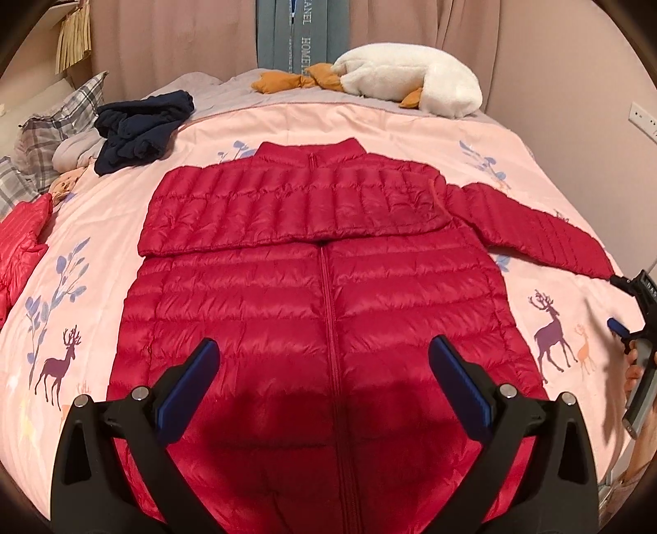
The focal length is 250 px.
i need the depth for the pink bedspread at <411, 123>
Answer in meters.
0.53 m
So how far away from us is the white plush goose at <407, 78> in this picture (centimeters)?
53 cm
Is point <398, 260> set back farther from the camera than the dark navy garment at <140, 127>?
no
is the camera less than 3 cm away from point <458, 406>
no
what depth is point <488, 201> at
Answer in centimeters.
30 cm
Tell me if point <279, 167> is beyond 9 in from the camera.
yes
